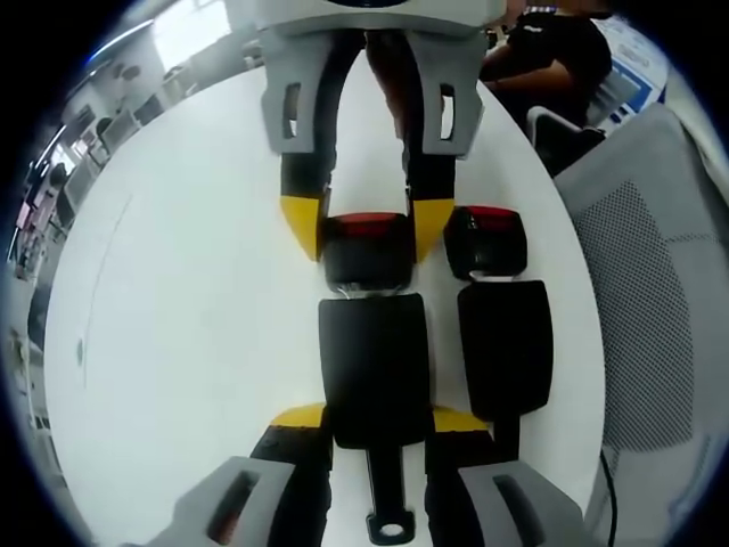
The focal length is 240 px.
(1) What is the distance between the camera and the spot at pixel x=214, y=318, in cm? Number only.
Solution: 13.9
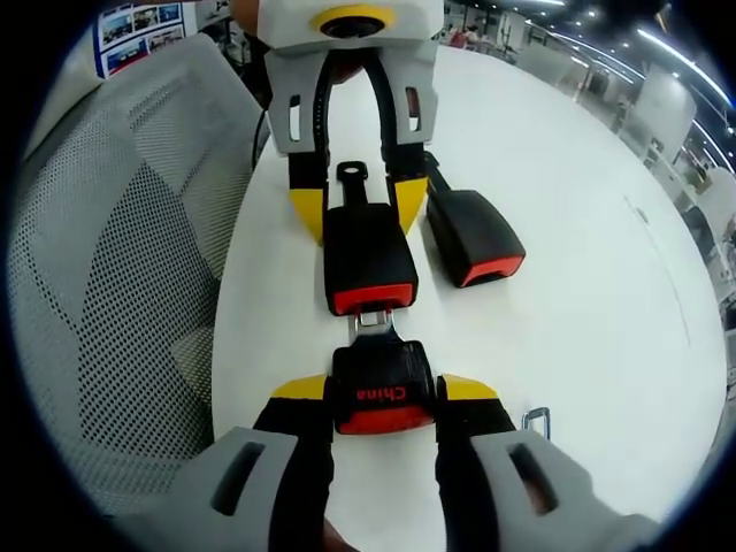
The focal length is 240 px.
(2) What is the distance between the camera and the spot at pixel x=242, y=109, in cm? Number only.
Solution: 23.4
